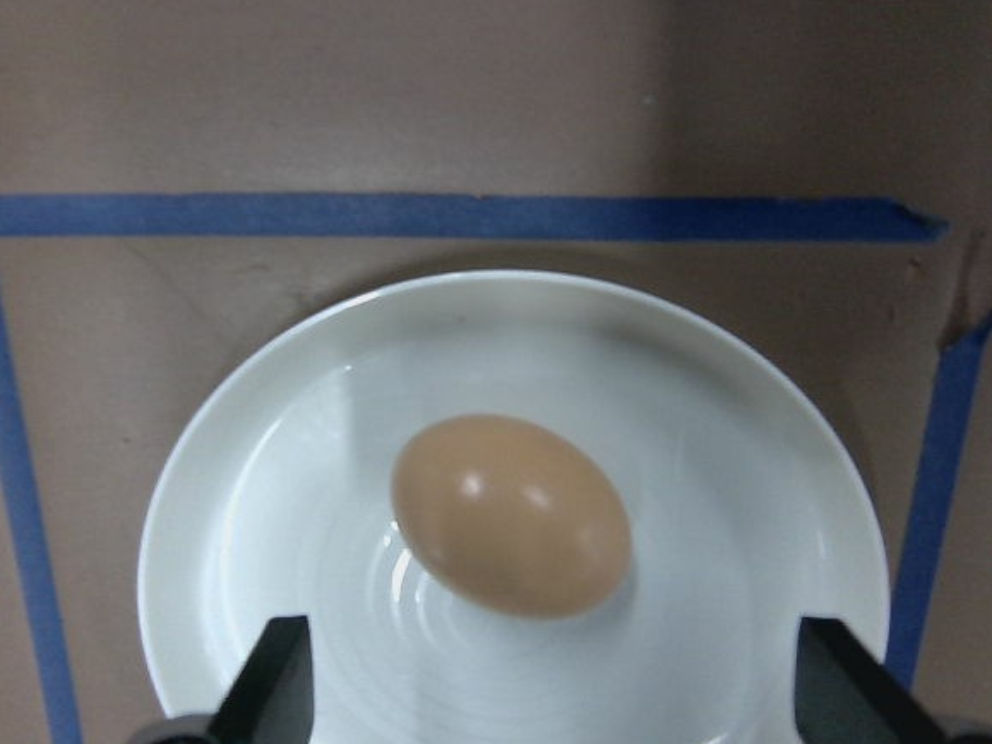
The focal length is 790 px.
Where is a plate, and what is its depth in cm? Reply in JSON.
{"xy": [262, 482], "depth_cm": 20.1}
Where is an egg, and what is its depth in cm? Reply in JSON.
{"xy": [509, 515], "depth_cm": 19.4}
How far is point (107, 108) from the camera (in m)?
0.180
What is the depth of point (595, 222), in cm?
18.2
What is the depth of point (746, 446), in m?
0.188
